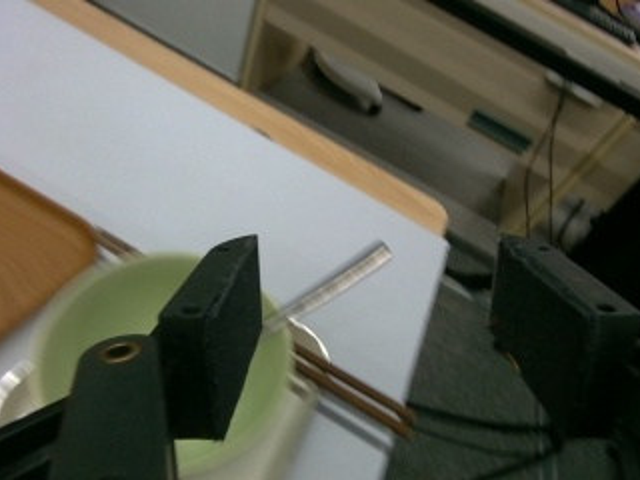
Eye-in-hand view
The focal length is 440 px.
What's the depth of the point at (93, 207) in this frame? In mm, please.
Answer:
The point at (93, 207) lies at roughly 343 millimeters from the camera.
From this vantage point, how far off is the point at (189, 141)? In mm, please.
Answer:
The point at (189, 141) has a depth from the camera of 437 millimeters.
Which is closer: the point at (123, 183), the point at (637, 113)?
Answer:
Comparing the point at (123, 183) and the point at (637, 113), the smaller distance from the camera belongs to the point at (123, 183).
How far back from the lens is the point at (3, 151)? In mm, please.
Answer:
The point at (3, 151) appears at a camera distance of 351 millimeters.
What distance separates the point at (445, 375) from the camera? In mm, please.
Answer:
Measured from the camera, the point at (445, 375) is 1126 millimeters away.
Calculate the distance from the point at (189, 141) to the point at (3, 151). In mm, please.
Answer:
The real-world distance between the point at (189, 141) and the point at (3, 151) is approximately 150 millimeters.
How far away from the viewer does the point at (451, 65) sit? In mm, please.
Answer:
The distance from the camera to the point at (451, 65) is 1296 millimeters.
